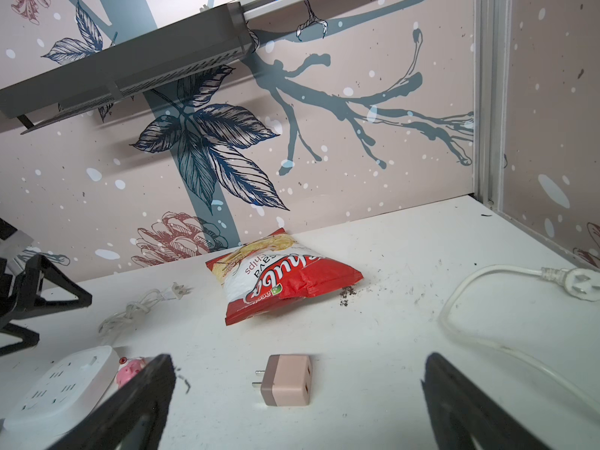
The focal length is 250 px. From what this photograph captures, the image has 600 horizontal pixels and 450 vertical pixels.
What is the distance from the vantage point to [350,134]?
0.536m

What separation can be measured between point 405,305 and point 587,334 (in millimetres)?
163

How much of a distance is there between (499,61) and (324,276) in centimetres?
46.6

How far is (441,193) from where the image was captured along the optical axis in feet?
1.872

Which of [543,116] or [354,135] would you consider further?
[354,135]

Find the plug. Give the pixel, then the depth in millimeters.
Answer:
(288, 380), 256 millimeters

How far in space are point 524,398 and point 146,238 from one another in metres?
0.741

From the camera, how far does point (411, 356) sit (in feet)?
0.890

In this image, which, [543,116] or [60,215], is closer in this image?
[543,116]

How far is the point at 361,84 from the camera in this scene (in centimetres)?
49.7

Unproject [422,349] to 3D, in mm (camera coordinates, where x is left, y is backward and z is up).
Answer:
(-131, -274, -125)

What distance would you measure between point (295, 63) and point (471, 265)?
450 mm

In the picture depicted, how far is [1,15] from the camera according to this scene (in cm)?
47.7

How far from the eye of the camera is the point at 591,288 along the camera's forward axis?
26.8 centimetres

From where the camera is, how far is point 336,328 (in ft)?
1.077

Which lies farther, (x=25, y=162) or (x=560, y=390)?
(x=25, y=162)

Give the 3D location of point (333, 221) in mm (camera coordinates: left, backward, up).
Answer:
(-81, -613, 9)

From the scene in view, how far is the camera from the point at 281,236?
0.521 m
